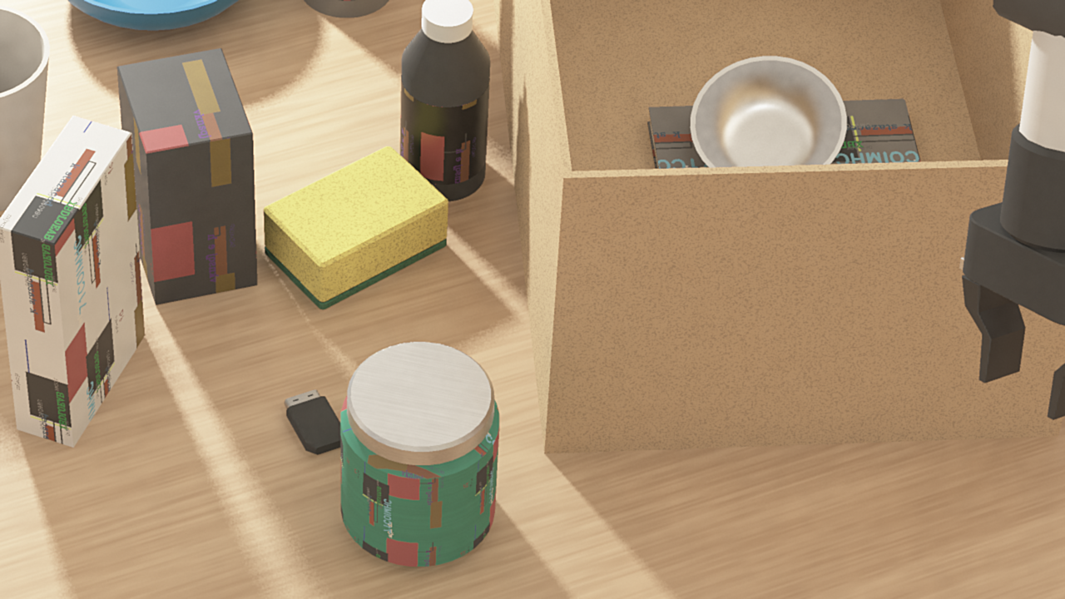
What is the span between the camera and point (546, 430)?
1.814 m

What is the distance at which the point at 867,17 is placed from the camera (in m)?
2.098

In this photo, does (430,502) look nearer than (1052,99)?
No

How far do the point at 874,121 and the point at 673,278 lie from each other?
0.326 metres

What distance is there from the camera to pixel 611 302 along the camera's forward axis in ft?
5.714

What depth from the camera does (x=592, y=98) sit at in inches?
80.04

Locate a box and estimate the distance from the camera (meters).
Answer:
(190, 175), 1.828 meters

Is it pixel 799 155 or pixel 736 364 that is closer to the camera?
pixel 736 364

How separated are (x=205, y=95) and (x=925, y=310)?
1.411ft

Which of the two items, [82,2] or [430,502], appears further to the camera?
[82,2]

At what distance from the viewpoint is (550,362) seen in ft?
5.821

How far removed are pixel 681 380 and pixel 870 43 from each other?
15.08 inches

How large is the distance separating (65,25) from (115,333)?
0.314m

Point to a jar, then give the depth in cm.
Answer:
[419, 454], 169.7 cm

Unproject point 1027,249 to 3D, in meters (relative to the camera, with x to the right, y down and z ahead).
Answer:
(0.218, -0.022, 1.404)

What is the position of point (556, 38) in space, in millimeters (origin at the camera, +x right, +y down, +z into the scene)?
(15, -169, 2071)

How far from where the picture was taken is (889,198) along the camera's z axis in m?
1.701

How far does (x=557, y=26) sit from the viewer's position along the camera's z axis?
6.823ft

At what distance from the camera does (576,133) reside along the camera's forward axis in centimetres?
201.0
